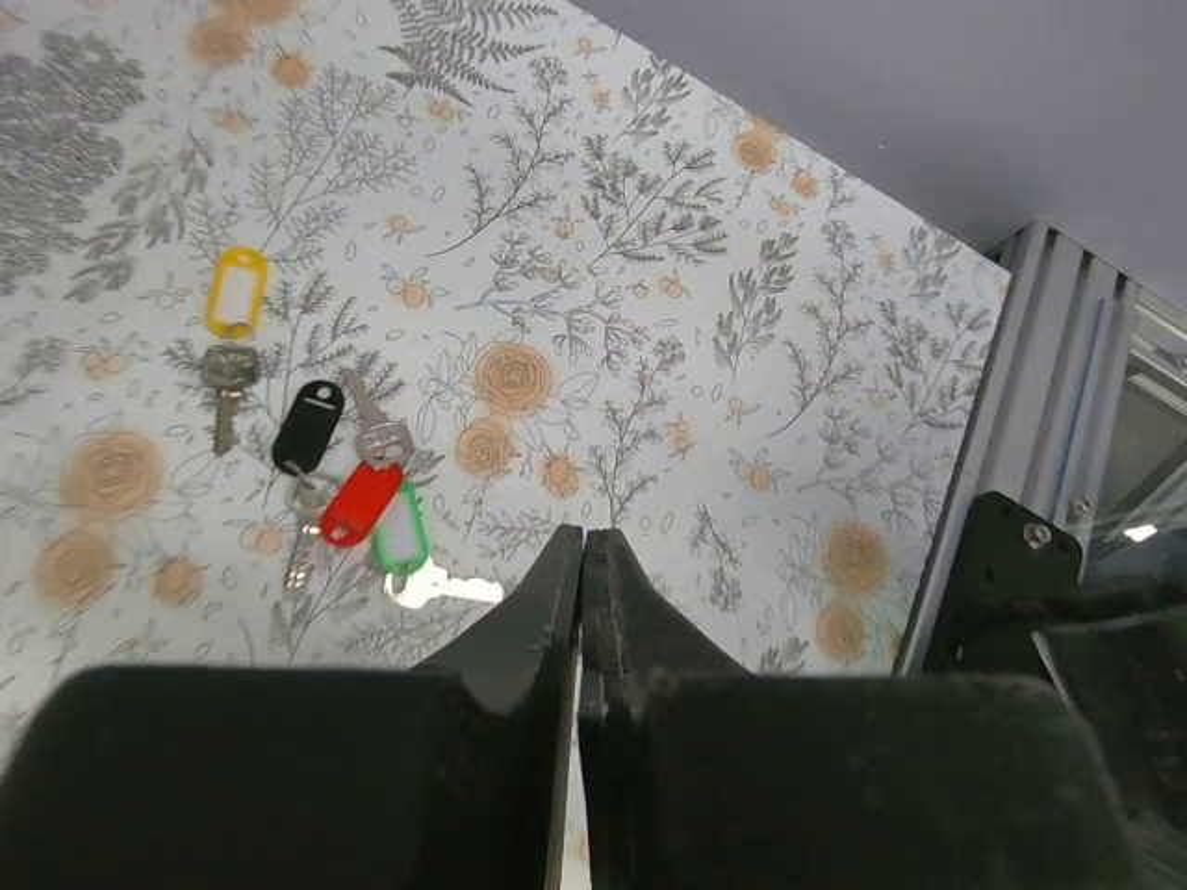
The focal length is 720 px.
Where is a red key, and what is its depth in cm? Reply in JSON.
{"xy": [357, 508], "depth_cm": 32.1}
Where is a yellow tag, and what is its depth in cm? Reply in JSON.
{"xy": [242, 277], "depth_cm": 34.5}
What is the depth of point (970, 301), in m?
0.46
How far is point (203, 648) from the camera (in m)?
0.30
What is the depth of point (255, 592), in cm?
30.7
